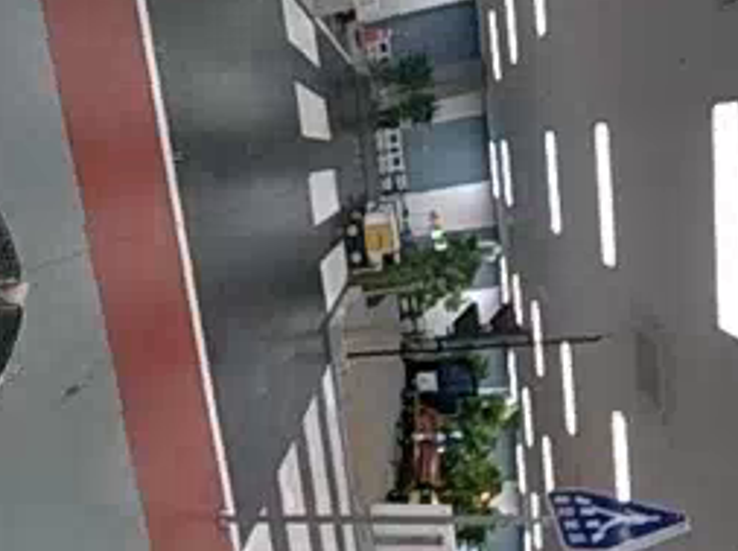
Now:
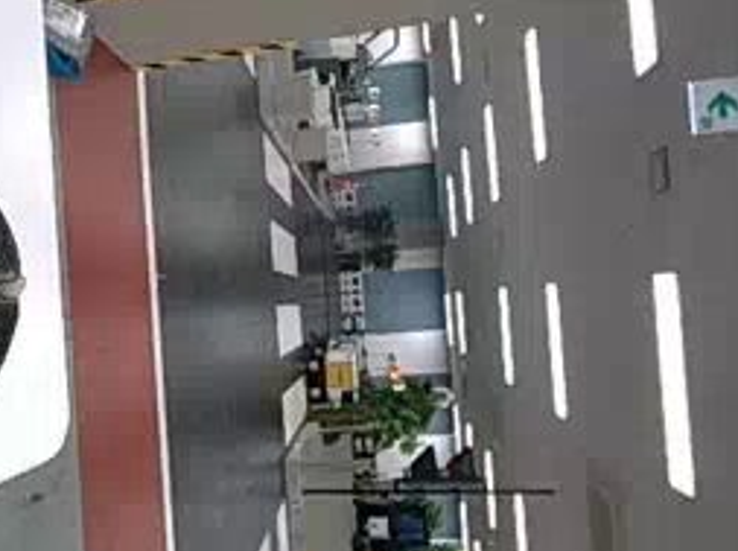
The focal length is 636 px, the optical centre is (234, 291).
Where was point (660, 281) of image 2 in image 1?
[722, 112]
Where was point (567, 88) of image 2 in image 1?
out of view
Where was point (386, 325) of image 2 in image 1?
[428, 181]
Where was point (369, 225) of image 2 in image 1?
[404, 77]
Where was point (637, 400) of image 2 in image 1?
[689, 242]
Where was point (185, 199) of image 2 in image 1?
[197, 72]
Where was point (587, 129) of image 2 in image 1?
out of view
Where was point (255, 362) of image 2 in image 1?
[290, 234]
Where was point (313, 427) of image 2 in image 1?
[355, 291]
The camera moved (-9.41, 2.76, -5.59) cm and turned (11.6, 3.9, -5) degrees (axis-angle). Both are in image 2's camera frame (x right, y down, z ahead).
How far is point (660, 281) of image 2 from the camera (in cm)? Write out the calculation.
Same point in image 1: (722, 112)
Lens distortion: small
Corrected for the turn = (722, 112) rotated by (-11.6, -3.9, 5) degrees = (652, 288)
Disparity in x = 652 − 660 = -8 px, too small to triangulate
Depth ≈ 363.8 cm
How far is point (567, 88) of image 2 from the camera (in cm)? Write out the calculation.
Same point in image 1: out of view, so can't triangulate
Depth ≈ 520.4 cm
